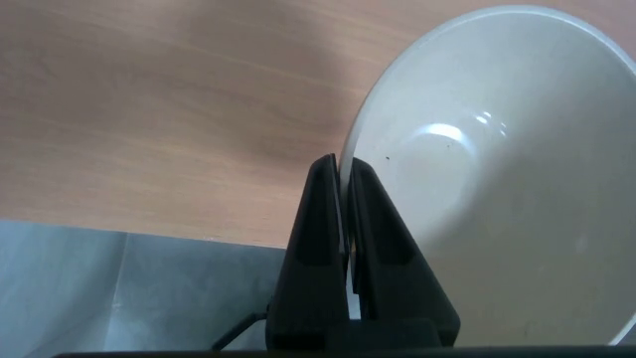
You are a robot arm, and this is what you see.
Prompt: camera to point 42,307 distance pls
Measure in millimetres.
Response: Its depth is about 486 millimetres.

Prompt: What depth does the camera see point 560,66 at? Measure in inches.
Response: It's 5.7 inches away.

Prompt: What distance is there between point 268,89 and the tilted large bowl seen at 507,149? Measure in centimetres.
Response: Somewhere around 16.3 centimetres.

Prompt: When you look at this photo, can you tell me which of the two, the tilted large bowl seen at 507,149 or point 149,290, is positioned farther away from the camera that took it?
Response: Point 149,290, I'd say.

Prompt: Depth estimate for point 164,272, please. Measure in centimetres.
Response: Depth: 89.8 centimetres.

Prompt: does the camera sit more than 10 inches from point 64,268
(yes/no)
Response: Yes

